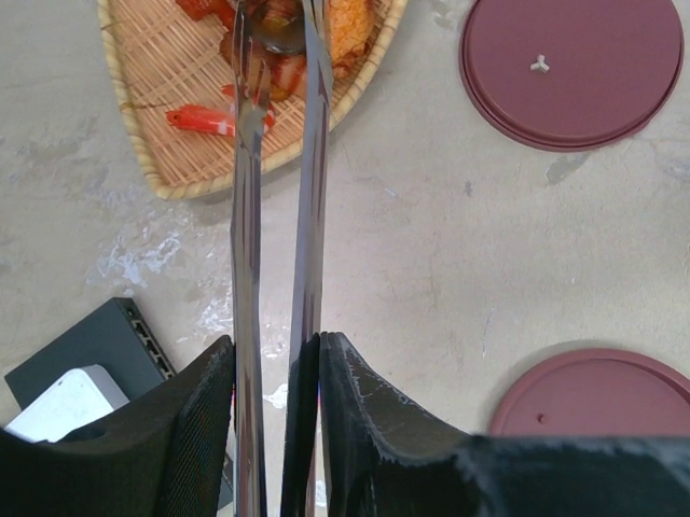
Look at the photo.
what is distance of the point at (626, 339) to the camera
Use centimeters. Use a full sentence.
Relative to the camera, the point at (626, 339) sits at a depth of 31.7cm.
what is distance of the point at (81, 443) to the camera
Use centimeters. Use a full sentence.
Relative to the camera, the point at (81, 443) sits at a depth of 6.2cm.
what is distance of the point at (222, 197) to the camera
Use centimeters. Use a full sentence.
Relative to the camera, the point at (222, 197) sits at a depth of 34.0cm.
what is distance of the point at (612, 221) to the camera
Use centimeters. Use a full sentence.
Relative to the camera, the point at (612, 221) sits at a depth of 32.5cm.
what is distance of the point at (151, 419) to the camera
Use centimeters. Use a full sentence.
Relative to the camera, the point at (151, 419) sits at a depth of 7.6cm.
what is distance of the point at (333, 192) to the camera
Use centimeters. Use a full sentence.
Relative to the camera, the point at (333, 192) sits at a depth of 33.6cm.
